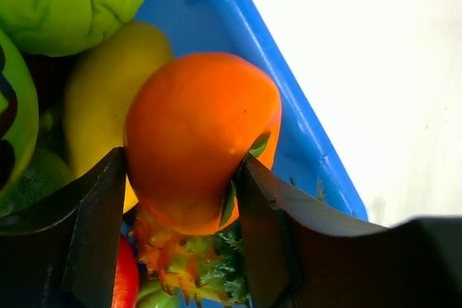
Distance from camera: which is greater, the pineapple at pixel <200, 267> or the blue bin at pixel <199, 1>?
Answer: The pineapple.
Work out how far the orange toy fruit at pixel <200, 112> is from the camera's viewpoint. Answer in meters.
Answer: ~0.120 m.
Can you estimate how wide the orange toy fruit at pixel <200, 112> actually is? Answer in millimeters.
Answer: ~47 mm.
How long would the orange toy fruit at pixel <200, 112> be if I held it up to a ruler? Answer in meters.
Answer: ~0.074 m.
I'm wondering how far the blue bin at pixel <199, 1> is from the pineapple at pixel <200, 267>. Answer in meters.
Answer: ~0.140 m.
